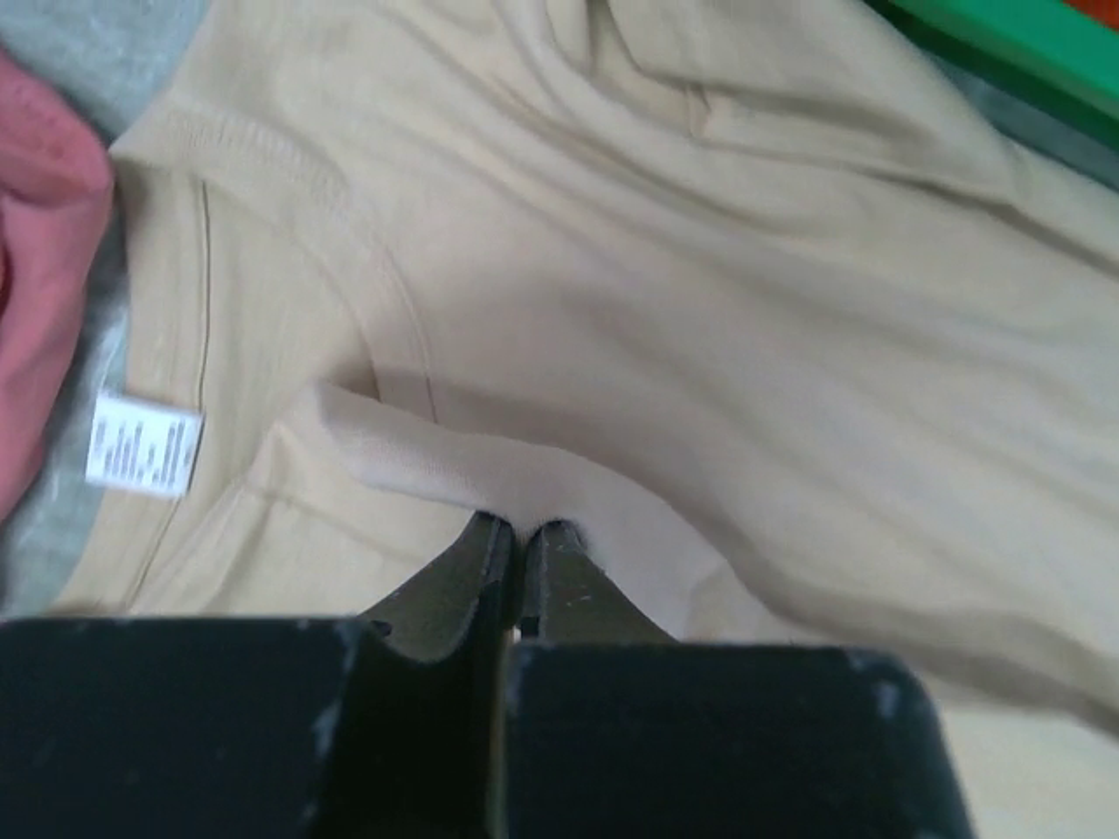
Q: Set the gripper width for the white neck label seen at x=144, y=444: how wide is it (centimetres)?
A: 3.4 cm.
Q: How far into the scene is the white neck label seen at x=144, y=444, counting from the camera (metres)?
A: 0.228 m.
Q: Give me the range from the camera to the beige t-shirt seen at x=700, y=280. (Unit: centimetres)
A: 22.6 cm.
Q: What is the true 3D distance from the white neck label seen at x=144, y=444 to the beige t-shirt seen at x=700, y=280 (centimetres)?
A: 19.4 cm.
